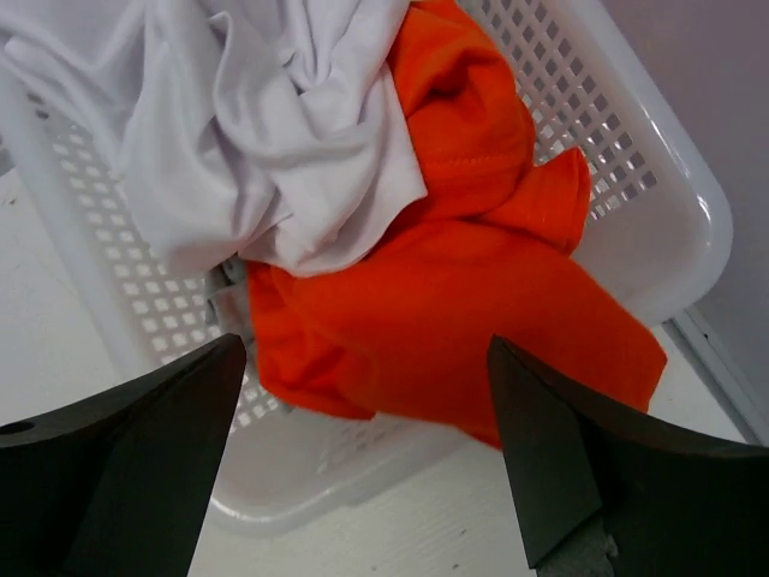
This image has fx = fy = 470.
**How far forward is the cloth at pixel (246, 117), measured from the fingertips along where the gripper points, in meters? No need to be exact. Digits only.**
0.09

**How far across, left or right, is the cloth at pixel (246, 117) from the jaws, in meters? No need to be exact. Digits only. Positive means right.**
-0.05

